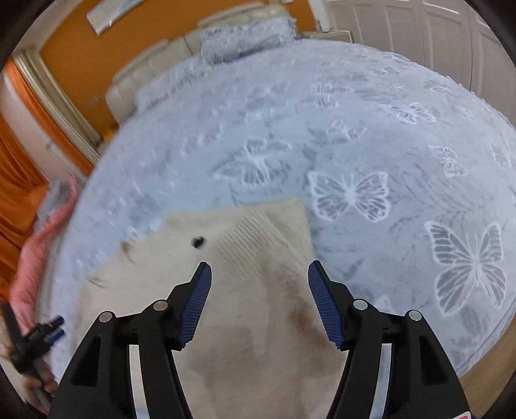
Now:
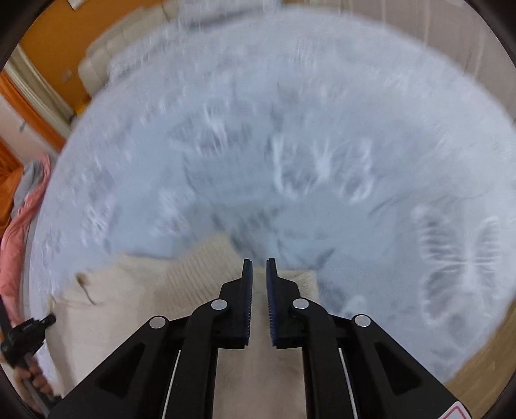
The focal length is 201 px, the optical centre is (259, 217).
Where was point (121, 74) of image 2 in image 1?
[149, 105]
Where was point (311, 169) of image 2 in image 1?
[341, 198]
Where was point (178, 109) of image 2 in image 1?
[219, 146]
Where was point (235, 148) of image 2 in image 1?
[277, 182]
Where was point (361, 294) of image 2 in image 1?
[386, 294]
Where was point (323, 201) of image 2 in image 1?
[352, 223]
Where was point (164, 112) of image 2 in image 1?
[205, 147]
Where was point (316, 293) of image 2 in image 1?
hidden
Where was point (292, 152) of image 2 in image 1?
[325, 186]
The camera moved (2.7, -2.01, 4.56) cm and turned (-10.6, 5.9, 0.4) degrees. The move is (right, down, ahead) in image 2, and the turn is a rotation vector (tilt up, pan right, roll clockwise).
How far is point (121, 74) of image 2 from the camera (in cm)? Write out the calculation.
Match in image 1: (149, 105)
Lens distortion: too large to triangulate
Depth: about 87.8 cm
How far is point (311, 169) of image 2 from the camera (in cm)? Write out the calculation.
Match in image 1: (341, 198)
Lens distortion: too large to triangulate
Depth: about 20.3 cm
